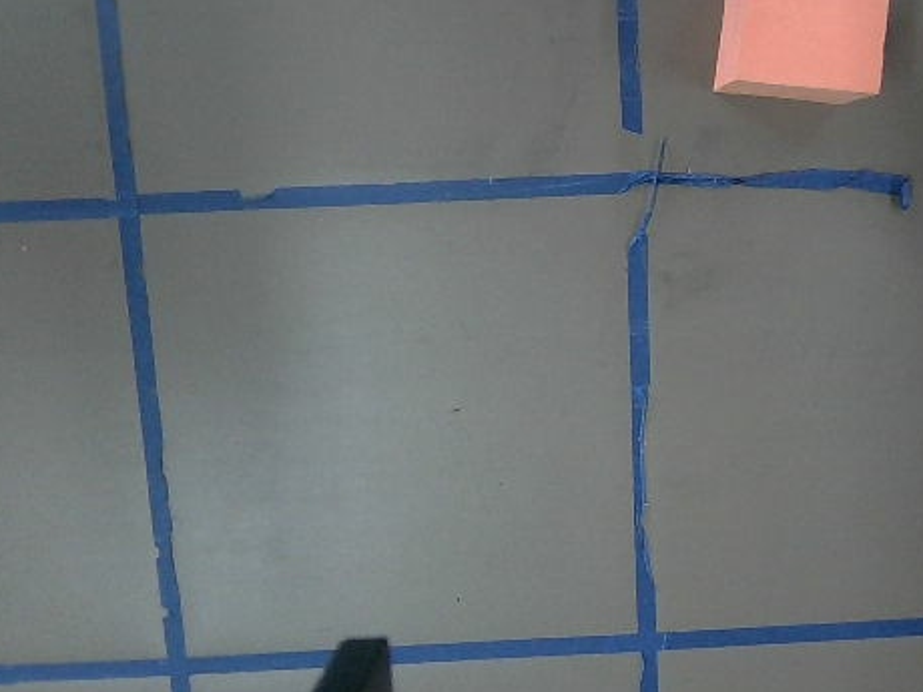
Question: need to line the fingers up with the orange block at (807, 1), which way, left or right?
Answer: Easy: right.

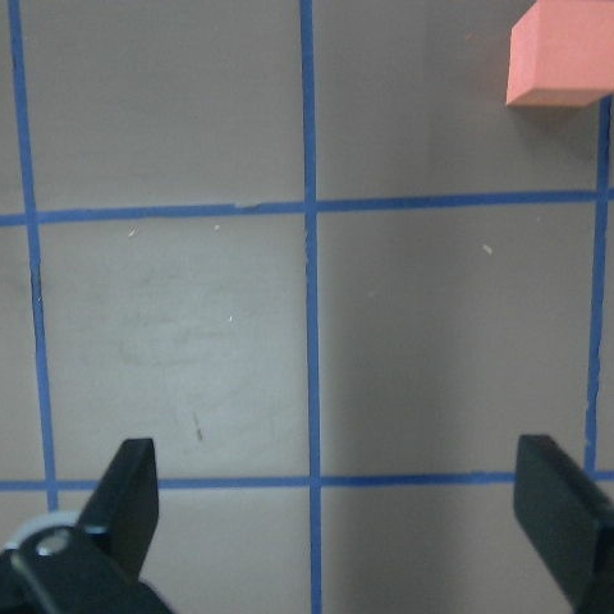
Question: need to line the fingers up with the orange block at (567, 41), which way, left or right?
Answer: Easy: right.

